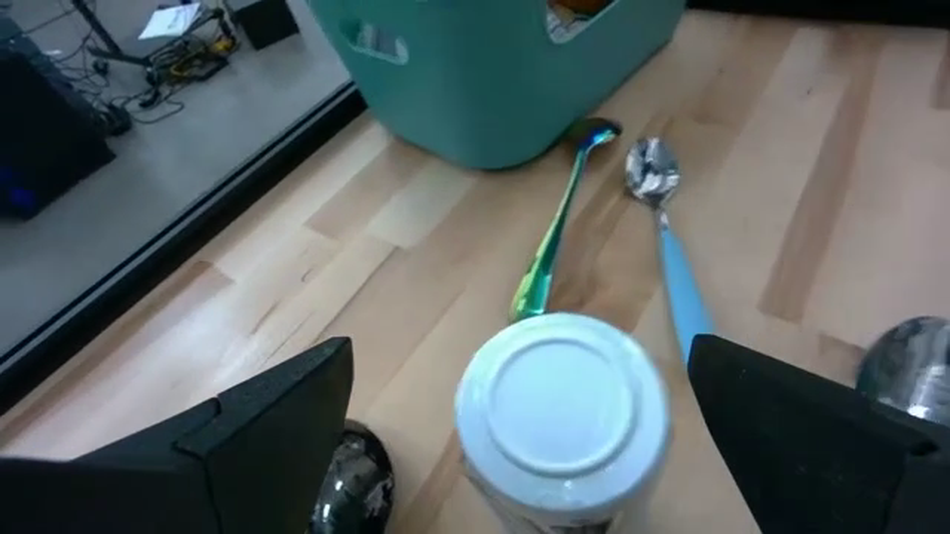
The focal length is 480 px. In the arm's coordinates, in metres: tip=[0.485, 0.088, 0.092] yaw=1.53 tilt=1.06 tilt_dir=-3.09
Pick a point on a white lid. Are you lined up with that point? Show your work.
White lid: at (563, 399)
Spot straight below the gripper: (523, 354)
Gap right in the picture ≈ 0.007 m
Gap up in the picture ≈ -0.012 m
Picture right, in the arm's axes = (cos(yaw), sin(yaw)) = (cos(1.53), sin(1.53)) = (0.041, 0.999)
Picture up, in the arm's axes = (-sin(yaw), cos(yaw)) = (-0.999, 0.041)
Move = gap right · picture right + gap up · picture up = 0.007 · (0.041, 0.999) + (-0.012) · (-0.999, 0.041) = (0.012, 0.007) m
Goal = tip + move = (0.485, 0.088) + (0.012, 0.007) = (0.497, 0.095) m
Distance to move = √(0.012² + 0.007²) = 0.014 m
Lined up (within 0.02 m)? 0.014 < 0.02, so yes
